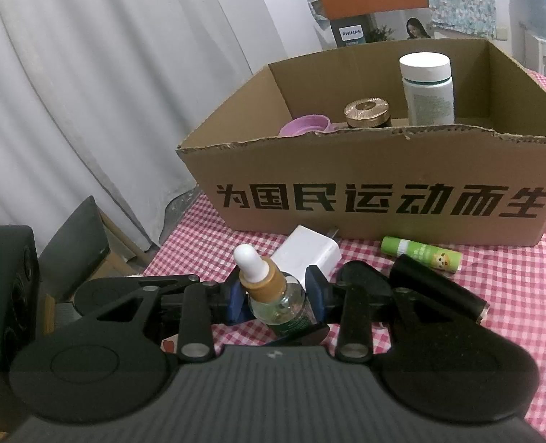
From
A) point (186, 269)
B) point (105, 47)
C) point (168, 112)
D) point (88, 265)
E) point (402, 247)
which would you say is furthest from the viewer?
point (168, 112)

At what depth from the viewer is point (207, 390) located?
0.151ft

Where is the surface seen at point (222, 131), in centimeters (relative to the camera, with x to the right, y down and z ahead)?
(-5.7, -10.0, 28.6)

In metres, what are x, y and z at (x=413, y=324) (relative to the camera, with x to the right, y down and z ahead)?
(0.040, 0.030, 0.065)

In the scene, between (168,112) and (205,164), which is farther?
(168,112)

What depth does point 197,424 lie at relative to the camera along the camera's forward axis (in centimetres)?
3.7

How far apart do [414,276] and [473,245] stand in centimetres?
7.1

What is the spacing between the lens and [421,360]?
5.0 cm

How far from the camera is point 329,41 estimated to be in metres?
1.656

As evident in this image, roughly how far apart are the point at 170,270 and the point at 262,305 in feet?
0.732

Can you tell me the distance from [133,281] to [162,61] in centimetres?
131.0

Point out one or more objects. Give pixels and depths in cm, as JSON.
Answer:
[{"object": "upright dropper bottle", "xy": [271, 294], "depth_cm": 12.1}]

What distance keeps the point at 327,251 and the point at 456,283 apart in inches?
4.33

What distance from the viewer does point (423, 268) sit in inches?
6.75

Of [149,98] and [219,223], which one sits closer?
[219,223]

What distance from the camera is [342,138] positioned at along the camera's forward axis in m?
0.156

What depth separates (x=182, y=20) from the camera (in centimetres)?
105.9

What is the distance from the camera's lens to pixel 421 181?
0.156 meters
